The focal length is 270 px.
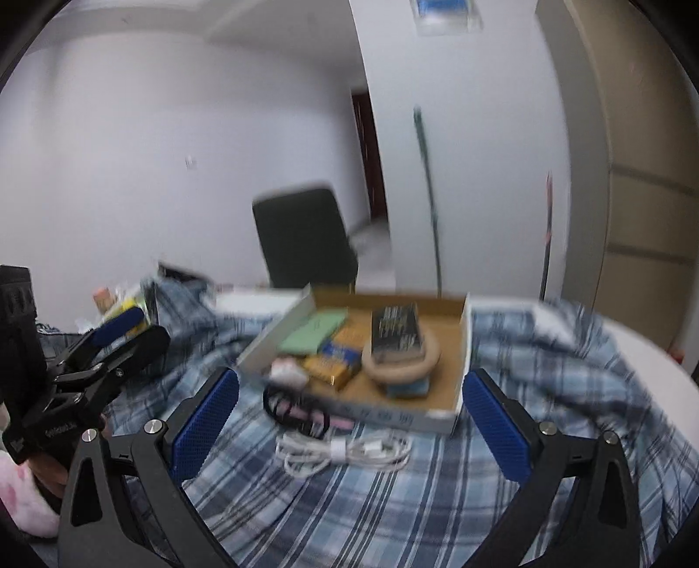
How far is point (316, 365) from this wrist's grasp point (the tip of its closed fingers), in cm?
18.3

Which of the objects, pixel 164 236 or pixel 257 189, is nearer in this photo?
pixel 164 236

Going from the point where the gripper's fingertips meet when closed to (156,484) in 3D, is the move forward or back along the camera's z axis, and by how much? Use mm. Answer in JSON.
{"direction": "back", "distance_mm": 91}

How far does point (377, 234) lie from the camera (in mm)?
3554

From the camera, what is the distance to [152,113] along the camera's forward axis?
1.120m

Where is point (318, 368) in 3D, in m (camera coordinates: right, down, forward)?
(-0.034, 0.087, 0.294)

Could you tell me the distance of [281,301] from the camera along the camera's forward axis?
20.33 inches

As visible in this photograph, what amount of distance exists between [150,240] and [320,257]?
3.809 ft

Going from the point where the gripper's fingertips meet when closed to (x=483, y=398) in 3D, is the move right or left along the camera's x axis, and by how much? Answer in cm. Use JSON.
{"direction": "right", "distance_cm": 5.1}

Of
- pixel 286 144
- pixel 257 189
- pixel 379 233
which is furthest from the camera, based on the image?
pixel 379 233

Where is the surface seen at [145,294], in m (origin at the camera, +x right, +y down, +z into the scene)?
(-0.336, 0.005, 0.354)

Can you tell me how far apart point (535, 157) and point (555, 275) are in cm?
60.0

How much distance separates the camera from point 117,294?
424 millimetres

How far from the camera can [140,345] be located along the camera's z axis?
119 millimetres

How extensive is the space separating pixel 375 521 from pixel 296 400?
0.133 m

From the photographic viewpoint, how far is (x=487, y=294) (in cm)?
131.4

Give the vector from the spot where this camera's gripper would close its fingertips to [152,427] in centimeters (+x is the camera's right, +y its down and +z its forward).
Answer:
(-6.3, 0.6, -7.0)

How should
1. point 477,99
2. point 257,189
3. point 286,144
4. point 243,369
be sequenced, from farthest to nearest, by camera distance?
1. point 286,144
2. point 257,189
3. point 477,99
4. point 243,369

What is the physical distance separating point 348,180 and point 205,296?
3465 millimetres

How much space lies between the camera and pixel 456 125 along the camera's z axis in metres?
1.000

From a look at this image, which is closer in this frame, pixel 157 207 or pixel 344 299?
pixel 344 299

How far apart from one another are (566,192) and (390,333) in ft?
4.160

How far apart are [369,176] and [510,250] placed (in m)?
3.240

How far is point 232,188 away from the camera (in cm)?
190.5

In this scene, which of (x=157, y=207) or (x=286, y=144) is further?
(x=286, y=144)

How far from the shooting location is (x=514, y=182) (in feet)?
3.274

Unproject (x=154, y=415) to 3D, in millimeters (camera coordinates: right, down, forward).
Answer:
(-247, 158, 250)
